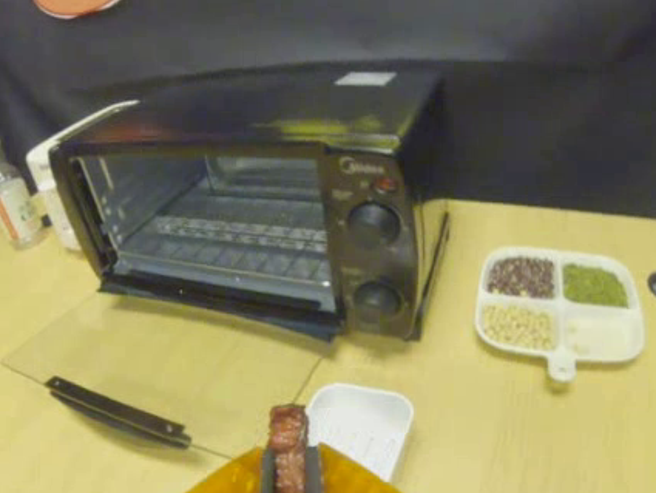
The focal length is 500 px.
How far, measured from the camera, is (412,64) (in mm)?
617

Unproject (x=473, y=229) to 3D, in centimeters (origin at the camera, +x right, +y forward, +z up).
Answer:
(16.5, 54.9, 2.2)

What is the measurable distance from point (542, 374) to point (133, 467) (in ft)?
1.09

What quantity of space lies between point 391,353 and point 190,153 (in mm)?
245

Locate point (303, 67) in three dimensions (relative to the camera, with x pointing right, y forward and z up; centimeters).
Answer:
(-3.2, 66.1, 29.1)

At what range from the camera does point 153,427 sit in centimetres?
31.2

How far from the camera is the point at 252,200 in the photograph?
1.870 ft

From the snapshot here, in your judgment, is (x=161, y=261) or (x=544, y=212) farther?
(x=544, y=212)

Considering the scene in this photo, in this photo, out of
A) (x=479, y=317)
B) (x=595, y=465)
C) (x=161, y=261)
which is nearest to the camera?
(x=595, y=465)

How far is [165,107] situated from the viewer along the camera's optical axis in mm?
475

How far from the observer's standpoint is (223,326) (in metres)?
0.45

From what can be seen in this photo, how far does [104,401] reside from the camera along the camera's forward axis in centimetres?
33.8

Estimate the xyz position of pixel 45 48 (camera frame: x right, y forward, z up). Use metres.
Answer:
(-0.519, 0.748, 0.430)

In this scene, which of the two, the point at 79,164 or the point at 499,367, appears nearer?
the point at 499,367

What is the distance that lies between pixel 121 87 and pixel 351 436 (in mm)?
738

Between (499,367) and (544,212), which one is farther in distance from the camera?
(544,212)

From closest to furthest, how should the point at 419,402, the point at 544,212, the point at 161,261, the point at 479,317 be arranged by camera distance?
the point at 419,402, the point at 479,317, the point at 161,261, the point at 544,212

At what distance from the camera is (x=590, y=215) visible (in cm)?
54.9

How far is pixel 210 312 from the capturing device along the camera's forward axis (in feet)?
1.55

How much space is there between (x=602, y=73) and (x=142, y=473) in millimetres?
711

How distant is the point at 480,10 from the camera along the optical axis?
1.796ft

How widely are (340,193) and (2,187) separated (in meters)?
0.53

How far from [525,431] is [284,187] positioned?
0.40m
